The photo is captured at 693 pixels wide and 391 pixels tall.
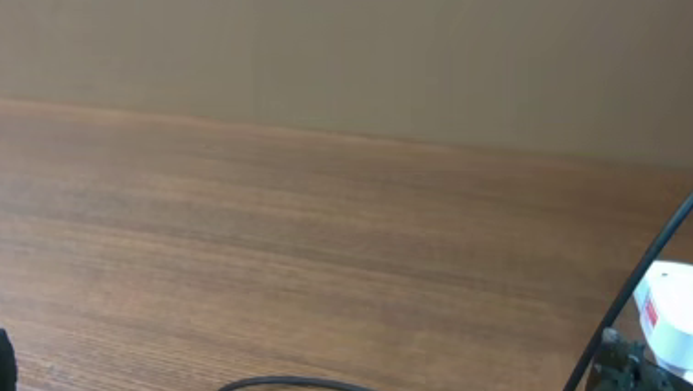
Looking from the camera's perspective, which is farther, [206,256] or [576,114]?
[576,114]

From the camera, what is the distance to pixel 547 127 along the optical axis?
1.972 ft

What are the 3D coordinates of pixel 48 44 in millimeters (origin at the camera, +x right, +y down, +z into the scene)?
(-343, -173, 649)

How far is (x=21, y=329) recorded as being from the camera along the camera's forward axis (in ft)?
1.175

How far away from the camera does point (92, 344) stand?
0.351 m

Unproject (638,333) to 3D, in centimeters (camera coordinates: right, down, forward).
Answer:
(18.0, 8.4, 38.7)

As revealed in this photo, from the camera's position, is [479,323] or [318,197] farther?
[318,197]

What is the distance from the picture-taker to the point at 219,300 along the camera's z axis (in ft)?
1.285

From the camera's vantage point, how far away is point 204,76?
636mm

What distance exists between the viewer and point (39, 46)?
0.653 m

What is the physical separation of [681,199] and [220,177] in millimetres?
408

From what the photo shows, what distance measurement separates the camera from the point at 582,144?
60.3 centimetres

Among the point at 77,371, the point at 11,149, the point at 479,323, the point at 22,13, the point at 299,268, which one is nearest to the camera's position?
the point at 77,371

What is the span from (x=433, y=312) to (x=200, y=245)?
0.580ft

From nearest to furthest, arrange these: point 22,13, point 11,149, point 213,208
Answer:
point 213,208, point 11,149, point 22,13

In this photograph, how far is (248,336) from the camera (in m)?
0.365

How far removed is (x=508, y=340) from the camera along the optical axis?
37.6cm

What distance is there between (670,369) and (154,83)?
0.545 metres

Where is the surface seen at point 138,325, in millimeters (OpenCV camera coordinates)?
(-129, 81, 367)

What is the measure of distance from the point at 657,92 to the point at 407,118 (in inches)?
9.14

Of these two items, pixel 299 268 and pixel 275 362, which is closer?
pixel 275 362

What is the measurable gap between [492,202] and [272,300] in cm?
22.3

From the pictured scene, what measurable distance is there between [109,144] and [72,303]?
0.252 m
